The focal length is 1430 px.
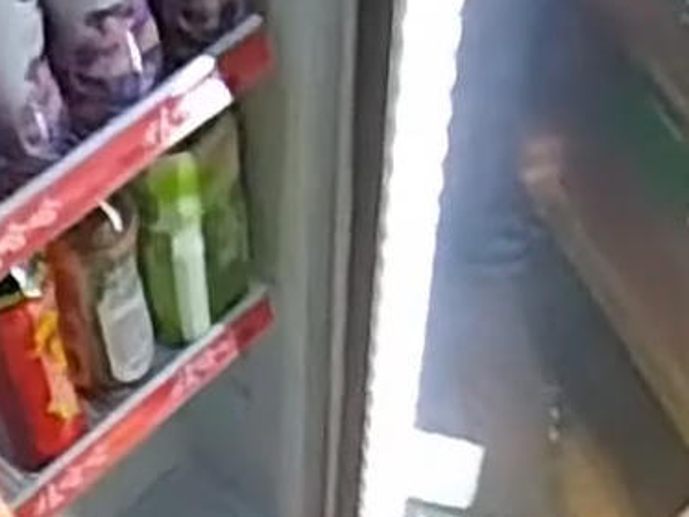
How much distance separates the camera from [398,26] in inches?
29.68

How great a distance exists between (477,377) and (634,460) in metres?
0.242

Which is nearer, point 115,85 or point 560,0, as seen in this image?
point 115,85

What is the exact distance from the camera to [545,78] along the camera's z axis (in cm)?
150.2

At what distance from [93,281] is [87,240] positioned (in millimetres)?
43

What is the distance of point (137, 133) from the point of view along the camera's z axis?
772 millimetres

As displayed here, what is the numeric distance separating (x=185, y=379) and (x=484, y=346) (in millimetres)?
815

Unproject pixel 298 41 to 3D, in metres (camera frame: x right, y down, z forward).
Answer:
(-0.027, -0.123, 0.813)

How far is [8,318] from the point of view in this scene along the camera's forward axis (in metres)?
0.811

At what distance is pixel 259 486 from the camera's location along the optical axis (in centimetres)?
127.8

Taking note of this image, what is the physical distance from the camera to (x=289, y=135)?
89.0 centimetres

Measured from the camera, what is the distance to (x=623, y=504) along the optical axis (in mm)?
1583

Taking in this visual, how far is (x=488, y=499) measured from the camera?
1.717 metres

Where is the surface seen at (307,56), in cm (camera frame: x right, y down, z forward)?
(-2.1, -11.5, 81.5)

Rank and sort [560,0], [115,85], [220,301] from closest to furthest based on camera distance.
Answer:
[115,85] → [220,301] → [560,0]

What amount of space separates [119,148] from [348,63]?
0.437 ft

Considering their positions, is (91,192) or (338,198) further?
(338,198)

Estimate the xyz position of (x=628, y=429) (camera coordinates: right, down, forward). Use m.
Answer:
(0.311, 0.188, 1.584)

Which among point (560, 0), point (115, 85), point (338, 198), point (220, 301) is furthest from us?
point (560, 0)

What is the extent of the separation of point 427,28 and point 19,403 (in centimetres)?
33.7

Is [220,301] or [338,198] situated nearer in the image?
[338,198]

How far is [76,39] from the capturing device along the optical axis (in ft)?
2.375

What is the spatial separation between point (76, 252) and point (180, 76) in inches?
4.98
